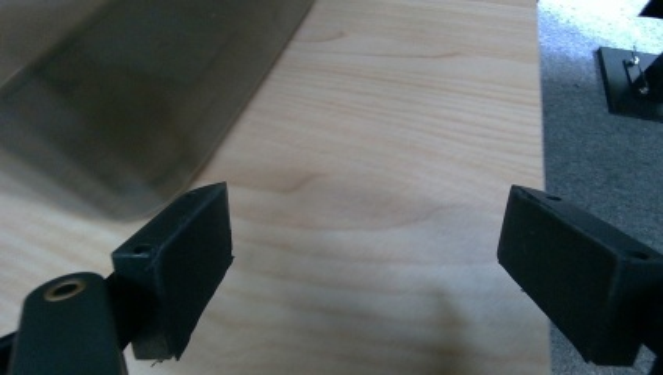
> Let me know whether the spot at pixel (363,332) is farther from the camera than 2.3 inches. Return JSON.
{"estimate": true}
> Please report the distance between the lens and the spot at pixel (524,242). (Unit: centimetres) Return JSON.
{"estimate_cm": 8.1}
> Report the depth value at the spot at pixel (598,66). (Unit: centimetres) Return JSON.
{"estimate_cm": 109.2}
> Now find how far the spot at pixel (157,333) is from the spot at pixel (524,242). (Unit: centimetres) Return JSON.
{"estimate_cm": 8.2}
